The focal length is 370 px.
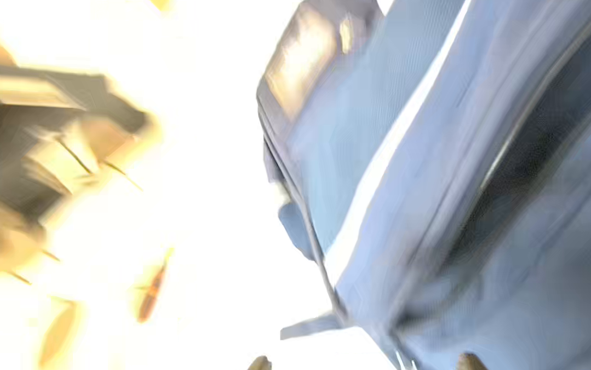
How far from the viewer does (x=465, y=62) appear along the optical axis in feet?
0.410

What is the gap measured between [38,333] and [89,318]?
0.066 meters

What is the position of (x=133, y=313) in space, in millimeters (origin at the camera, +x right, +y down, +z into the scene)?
(-241, 183, 628)

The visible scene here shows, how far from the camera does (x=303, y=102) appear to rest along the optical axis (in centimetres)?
26.8

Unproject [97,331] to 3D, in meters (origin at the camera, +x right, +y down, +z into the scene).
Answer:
(-0.321, 0.227, 0.695)

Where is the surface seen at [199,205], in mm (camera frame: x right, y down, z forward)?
(-128, 26, 548)

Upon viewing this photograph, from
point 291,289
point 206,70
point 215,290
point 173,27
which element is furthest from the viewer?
point 173,27

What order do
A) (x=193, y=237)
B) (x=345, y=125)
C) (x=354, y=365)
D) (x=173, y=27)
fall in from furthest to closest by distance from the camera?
(x=173, y=27)
(x=193, y=237)
(x=354, y=365)
(x=345, y=125)

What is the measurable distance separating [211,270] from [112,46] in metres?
0.455

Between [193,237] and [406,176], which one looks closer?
[406,176]

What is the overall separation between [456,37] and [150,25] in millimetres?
737

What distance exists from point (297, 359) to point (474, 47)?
0.304m

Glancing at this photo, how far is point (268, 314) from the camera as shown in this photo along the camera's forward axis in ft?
1.278

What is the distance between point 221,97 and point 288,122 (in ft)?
1.075

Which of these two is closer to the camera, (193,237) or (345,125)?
(345,125)

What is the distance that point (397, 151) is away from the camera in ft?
0.523

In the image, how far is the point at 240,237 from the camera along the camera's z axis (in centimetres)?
45.6

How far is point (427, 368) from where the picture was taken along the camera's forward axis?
0.167 meters

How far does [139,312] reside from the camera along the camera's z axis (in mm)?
608

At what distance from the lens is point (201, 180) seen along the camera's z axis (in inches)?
22.07

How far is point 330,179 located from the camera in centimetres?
20.9

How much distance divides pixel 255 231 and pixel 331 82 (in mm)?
233
